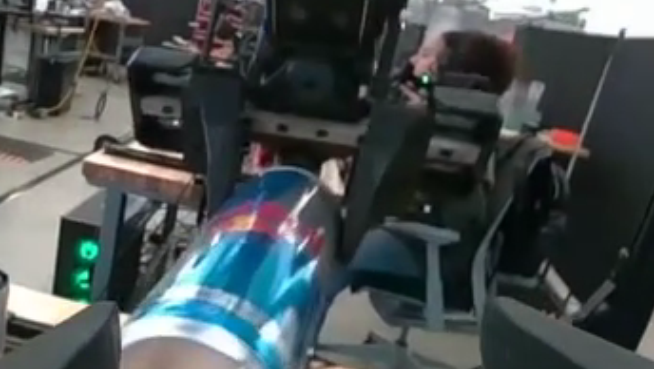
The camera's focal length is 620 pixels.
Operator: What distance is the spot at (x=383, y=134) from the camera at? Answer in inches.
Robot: Maybe 11.5 in.
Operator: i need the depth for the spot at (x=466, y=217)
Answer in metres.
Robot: 2.115 m.
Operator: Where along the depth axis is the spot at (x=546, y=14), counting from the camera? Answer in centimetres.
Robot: Around 511.9 cm.
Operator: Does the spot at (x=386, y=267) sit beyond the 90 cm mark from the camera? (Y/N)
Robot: Y
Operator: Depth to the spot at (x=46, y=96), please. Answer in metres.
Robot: Close to 5.569 m.
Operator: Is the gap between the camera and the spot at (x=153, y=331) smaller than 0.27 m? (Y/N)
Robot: Y
